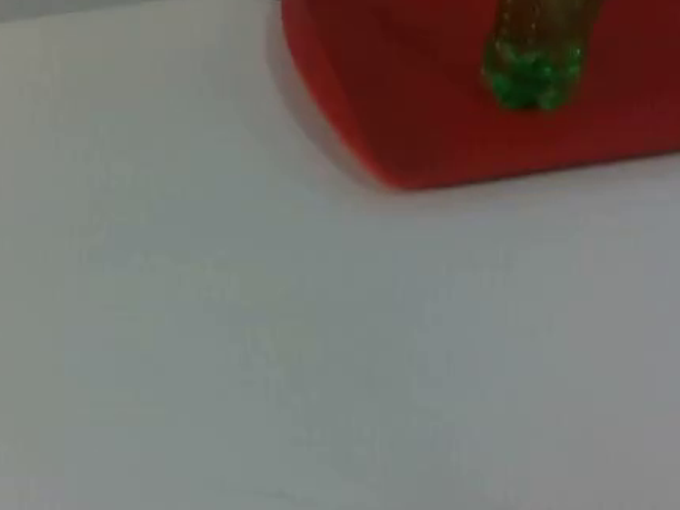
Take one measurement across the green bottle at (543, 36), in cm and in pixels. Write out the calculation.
Real span ≈ 5.7 cm
Opposite edges: (497, 26), (586, 47)
Apparent span = sqrt((586 - 497)^2 + (47 - 26)^2) = 91 px
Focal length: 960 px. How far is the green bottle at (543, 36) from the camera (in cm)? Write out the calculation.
Depth = focal length * real span / apparent span = 960 * 5.7 / 91 = 60.1 cm
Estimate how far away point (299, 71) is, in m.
0.65
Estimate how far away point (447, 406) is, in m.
0.49
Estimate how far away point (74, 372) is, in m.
0.51
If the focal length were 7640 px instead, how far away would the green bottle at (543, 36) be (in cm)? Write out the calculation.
Depth = focal length * real span / apparent span = 7640 * 5.7 / 91 = 478.5 cm
